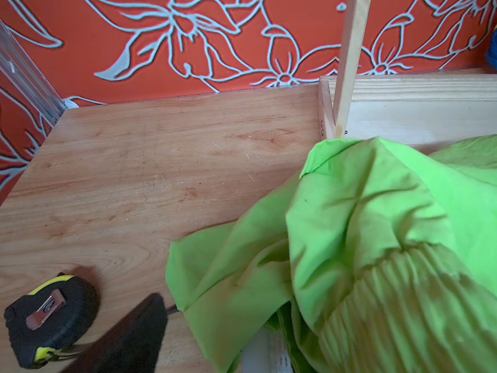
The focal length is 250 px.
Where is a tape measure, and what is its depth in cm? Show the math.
Position in the image: (48, 318)
Opposite edges: (34, 289), (69, 347)
Size in the image = √((69 - 34)² + (347 - 289)²) = 68 px
Actual size ≈ 7.0 cm
Distance from the camera = focal length × actual size / size in the image = 250 × 7.0 / 68 = 25.7 cm
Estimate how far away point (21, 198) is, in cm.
38.0
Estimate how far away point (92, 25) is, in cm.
44.0
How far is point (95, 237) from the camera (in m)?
0.335
